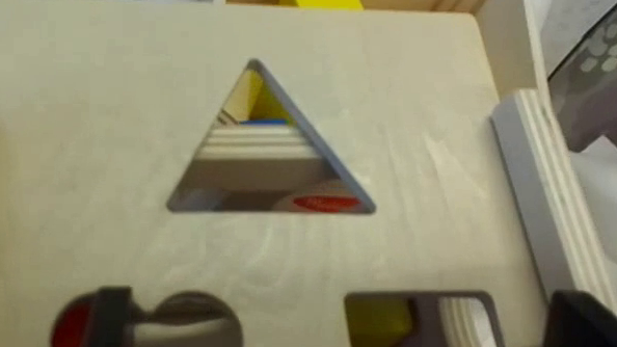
Q1. If I'm looking through this camera, how far away is the surface at x=121, y=137, in cm? Roughly is fine. Just the number.
A1. 17

Q2. how about the surface at x=418, y=116, is it farther than 11 centimetres from the camera
(yes/no)
A2. yes

Q3. Which one is closer to the lens, the surface at x=250, y=272 or the surface at x=518, y=161, in this image?
A3. surface at x=250, y=272

Q4. please estimate depth for the surface at x=82, y=236
In cm, please. Roughly is fine. Just the number.
A4. 15

Q5. The surface at x=418, y=116 and the surface at x=121, y=137: distance, in cm? Roughly is fine. Just the number.
A5. 7

